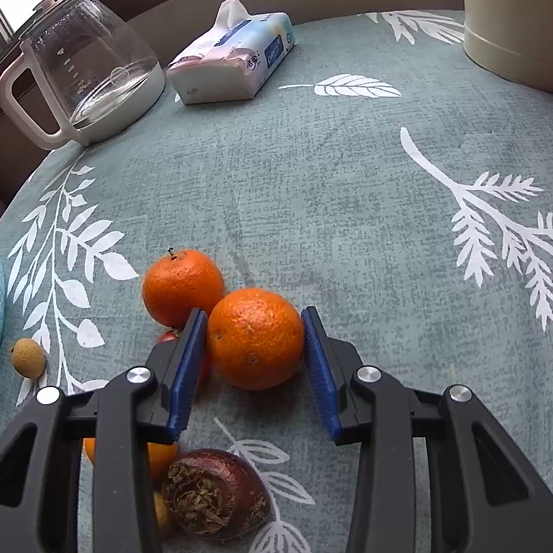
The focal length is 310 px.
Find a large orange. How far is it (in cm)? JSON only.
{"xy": [255, 332], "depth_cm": 10.2}
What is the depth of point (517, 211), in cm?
11.9
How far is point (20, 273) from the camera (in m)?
0.24
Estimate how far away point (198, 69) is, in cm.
26.0
